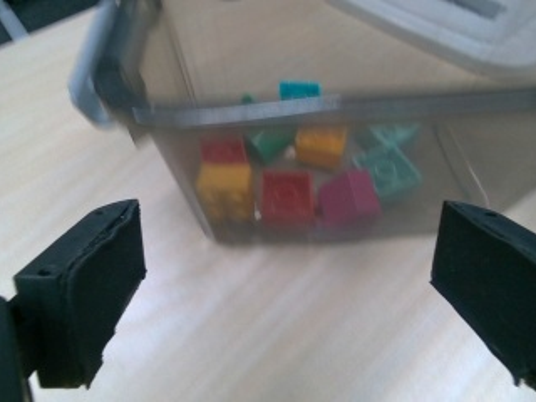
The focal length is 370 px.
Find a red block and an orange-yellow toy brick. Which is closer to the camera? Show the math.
Red block: pixel (287, 186), depth ~ 17.3 cm
Orange-yellow toy brick: pixel (322, 141), depth ~ 14.0 cm
Comparison: 14.0 < 17.3
Answer: orange-yellow toy brick
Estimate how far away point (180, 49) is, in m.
0.23
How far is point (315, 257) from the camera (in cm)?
23.1
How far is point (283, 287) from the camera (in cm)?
22.0
